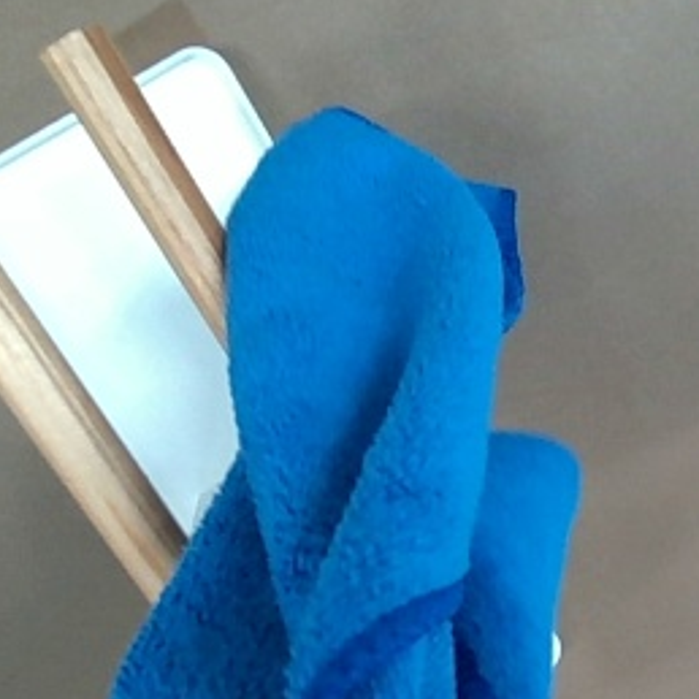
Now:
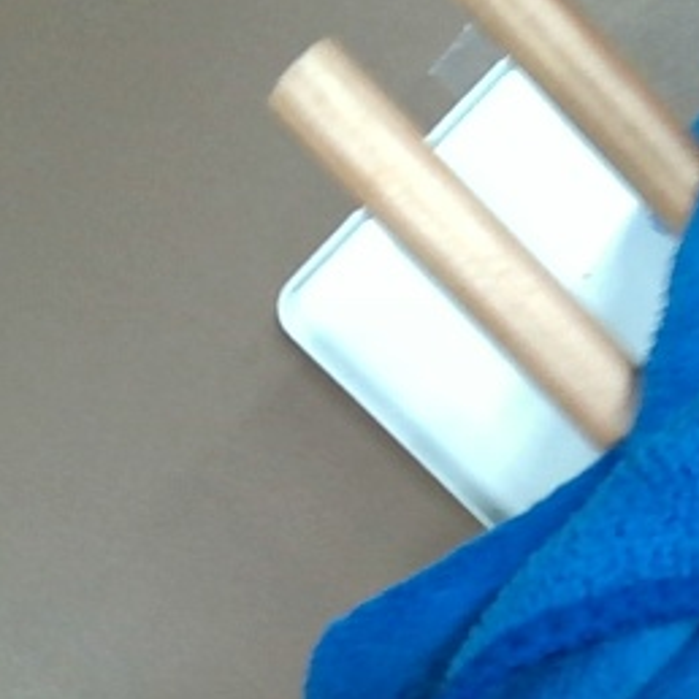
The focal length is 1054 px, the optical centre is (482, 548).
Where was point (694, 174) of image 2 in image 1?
[216, 273]
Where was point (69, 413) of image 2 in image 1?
out of view
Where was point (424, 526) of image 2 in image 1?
[22, 438]
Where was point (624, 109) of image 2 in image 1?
[168, 206]
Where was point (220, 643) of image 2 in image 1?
out of view
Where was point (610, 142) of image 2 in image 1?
[155, 227]
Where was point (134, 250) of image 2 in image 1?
out of view
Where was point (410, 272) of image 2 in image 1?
[52, 215]
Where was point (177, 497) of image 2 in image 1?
out of view
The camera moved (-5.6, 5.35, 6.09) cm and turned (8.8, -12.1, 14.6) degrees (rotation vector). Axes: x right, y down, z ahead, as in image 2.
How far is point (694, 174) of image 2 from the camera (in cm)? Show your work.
In image 1: (216, 273)
Lens distortion: small
With the camera's turn undone = (216, 273) rotated by (-8.8, 12.1, -14.6) degrees = (409, 489)
Shift in y = 489 − 174 = 315 px
Pixels from centre = 489 − 548 = -59 px
Depth = (focal length × move down − pixels from centre × move ahead) ÷ shift = (1054 × 5.35 − (-59) × 6.09) ÷ 315 = (5638.9 − (-359.31)) ÷ 315 = 5998.21 ÷ 315 = 19.0 cm
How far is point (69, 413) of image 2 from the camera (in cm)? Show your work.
In image 1: out of view, so can't triangulate
Depth by eye ≈ 29.5 cm
